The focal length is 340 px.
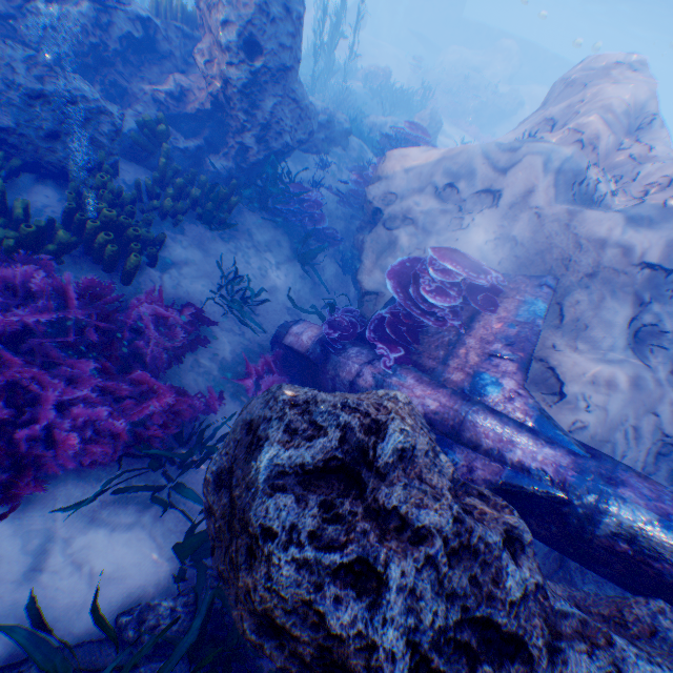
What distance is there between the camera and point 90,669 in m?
2.54

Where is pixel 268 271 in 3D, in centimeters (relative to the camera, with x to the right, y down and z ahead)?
(-154, -147, 766)

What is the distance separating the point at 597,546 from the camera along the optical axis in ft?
9.57

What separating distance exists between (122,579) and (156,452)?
117 centimetres

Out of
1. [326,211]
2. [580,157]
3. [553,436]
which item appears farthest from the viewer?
[326,211]

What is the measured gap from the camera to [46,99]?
5.00 meters

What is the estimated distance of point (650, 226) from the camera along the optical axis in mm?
5148

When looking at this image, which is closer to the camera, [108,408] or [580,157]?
[108,408]

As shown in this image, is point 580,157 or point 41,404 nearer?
point 41,404

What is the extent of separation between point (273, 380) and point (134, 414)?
7.67ft

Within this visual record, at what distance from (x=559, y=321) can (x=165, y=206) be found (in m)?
7.08

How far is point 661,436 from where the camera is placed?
4797 millimetres

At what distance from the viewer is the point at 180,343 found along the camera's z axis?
4.82 m

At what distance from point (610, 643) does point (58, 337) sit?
18.8 feet

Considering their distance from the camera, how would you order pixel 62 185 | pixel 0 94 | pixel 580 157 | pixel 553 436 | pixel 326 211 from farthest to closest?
1. pixel 326 211
2. pixel 580 157
3. pixel 62 185
4. pixel 0 94
5. pixel 553 436

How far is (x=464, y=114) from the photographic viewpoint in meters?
25.1

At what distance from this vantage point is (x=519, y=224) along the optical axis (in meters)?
6.20

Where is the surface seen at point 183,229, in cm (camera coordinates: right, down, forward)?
(-301, -210, 662)

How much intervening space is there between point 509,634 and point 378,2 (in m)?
57.0

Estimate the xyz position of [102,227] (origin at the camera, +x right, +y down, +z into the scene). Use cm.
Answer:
(-340, -158, 489)

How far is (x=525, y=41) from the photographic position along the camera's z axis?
111 feet

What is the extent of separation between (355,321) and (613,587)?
4459mm

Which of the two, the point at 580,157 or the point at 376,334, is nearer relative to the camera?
the point at 376,334
